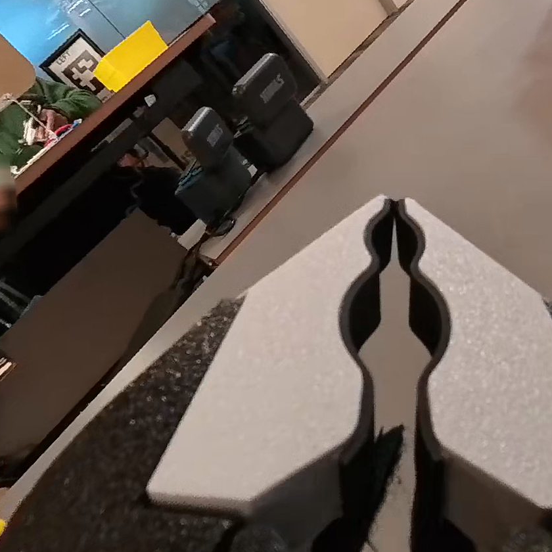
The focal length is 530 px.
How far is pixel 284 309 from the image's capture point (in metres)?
0.096

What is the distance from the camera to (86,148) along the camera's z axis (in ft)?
5.496

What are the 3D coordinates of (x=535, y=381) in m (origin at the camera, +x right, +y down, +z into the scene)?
(0.039, 0.016, 0.074)

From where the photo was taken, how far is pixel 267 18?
13.253 feet

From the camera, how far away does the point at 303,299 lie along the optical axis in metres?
0.098

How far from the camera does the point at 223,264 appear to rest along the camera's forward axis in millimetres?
468

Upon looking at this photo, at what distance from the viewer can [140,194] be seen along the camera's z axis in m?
1.714

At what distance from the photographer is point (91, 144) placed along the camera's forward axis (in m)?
1.679

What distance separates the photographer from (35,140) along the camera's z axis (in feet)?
5.616

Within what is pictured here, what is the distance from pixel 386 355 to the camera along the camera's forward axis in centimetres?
23.0

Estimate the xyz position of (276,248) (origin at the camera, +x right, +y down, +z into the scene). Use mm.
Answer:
(5, -22, 409)

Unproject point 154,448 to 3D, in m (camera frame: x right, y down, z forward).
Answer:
(-0.015, 0.022, 0.076)
